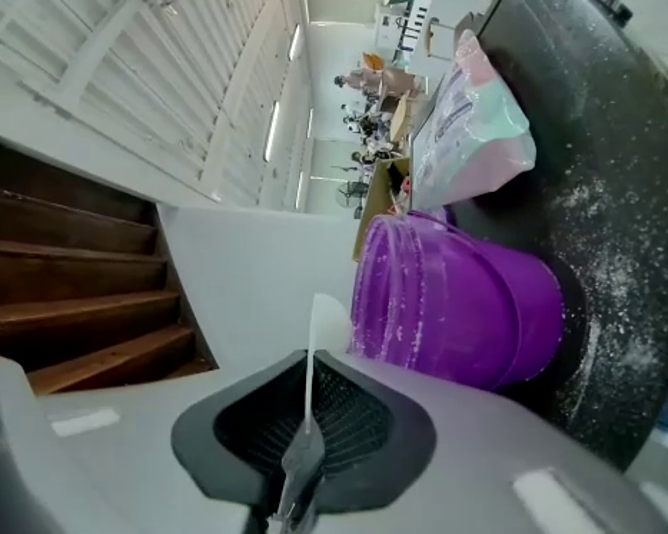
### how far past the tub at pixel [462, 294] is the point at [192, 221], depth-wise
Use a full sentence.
The distance from the camera to the point at [192, 221] exceeds that to the tub at pixel [462, 294] by 134 centimeters.

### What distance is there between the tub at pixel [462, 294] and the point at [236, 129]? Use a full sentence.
The point at [236, 129] lies at a distance from the tub at pixel [462, 294] of about 338 centimeters.

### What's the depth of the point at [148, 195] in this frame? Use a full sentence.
From the look of it, the point at [148, 195] is 114 centimeters from the camera.

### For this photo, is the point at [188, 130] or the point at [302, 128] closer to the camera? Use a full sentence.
Depth-wise, of the point at [188, 130] and the point at [302, 128], the nearer is the point at [188, 130].

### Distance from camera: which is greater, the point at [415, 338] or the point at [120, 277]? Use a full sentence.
Looking at the point at [415, 338] and the point at [120, 277], the one further back is the point at [120, 277].

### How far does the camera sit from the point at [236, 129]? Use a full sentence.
The point at [236, 129] has a depth from the camera of 250 centimeters.

